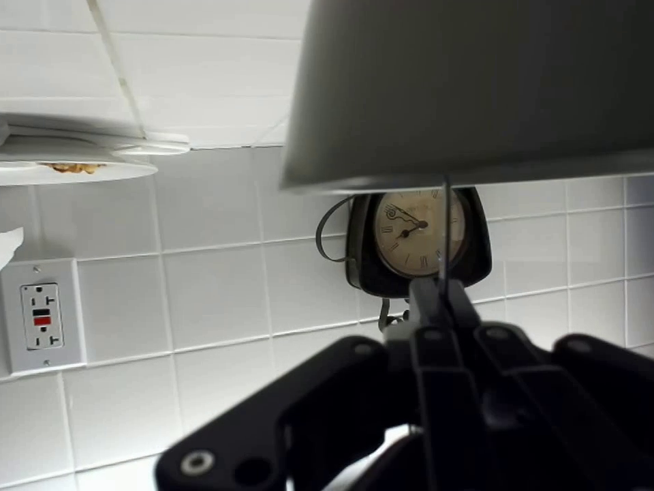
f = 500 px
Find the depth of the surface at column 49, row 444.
Somewhere near 537 millimeters.
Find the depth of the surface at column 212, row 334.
Somewhere near 575 millimeters.
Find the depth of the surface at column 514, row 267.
Somewhere near 681 millimeters.
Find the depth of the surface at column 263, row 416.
Somewhere near 97 millimeters.
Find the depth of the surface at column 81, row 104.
Somewhere near 316 millimeters.
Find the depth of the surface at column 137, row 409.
Somewhere near 558 millimeters.
